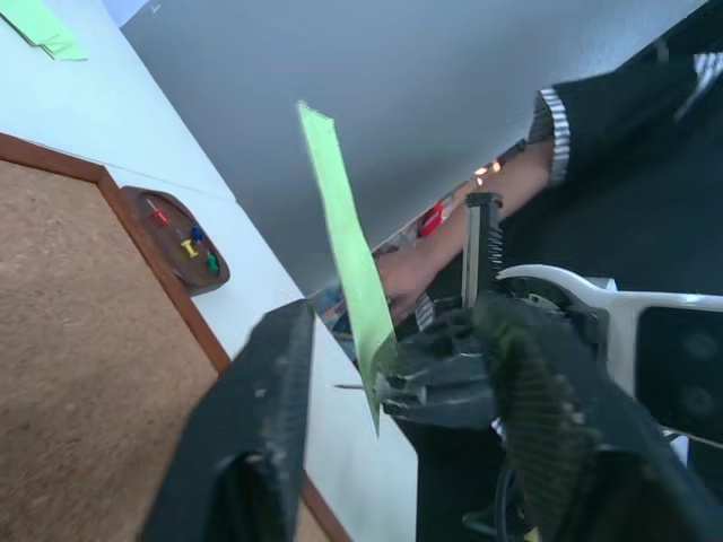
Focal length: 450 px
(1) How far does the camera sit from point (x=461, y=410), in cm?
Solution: about 10.2 cm
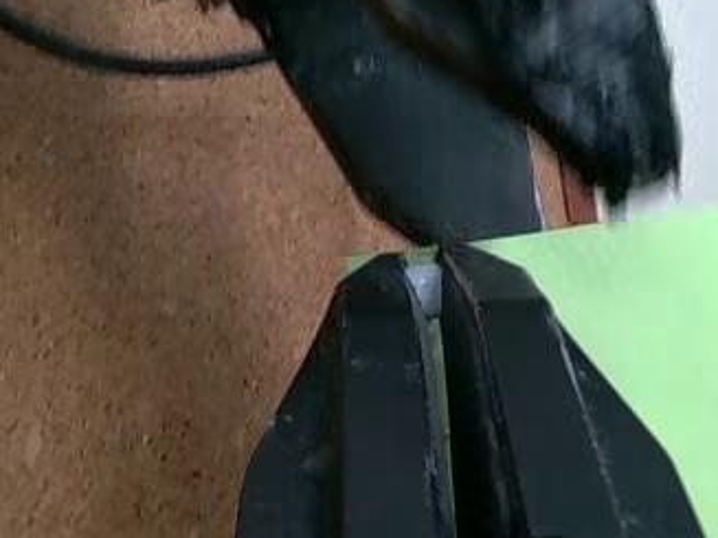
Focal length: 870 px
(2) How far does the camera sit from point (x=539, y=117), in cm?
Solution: about 8.7 cm
